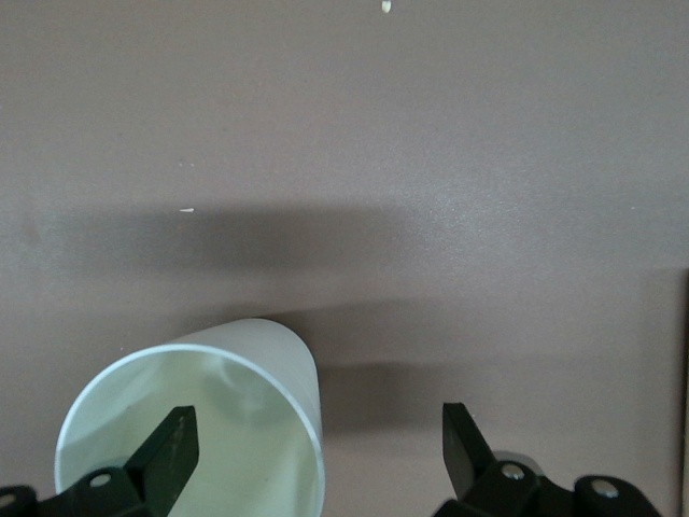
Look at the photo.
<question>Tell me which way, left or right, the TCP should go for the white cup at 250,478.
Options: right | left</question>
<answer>left</answer>
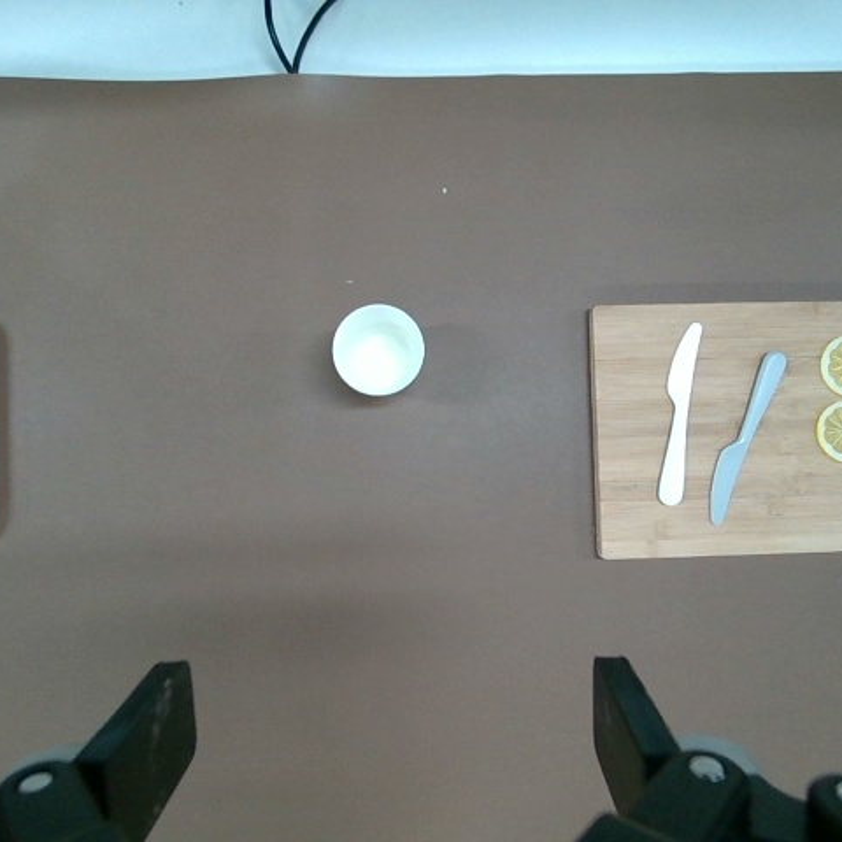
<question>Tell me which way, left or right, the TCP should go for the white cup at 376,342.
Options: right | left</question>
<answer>left</answer>
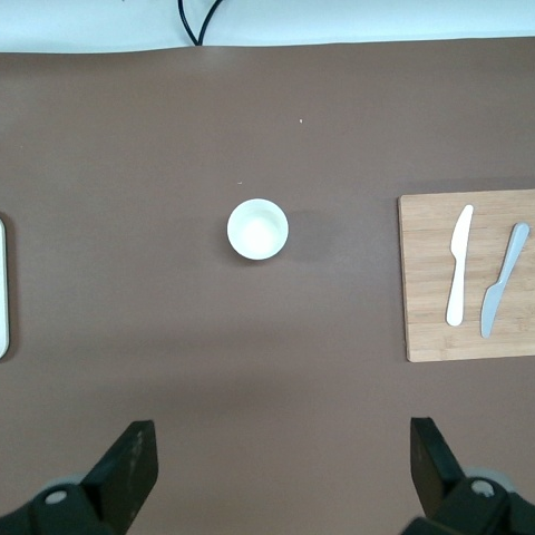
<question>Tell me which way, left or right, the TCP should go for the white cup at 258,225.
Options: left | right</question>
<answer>left</answer>
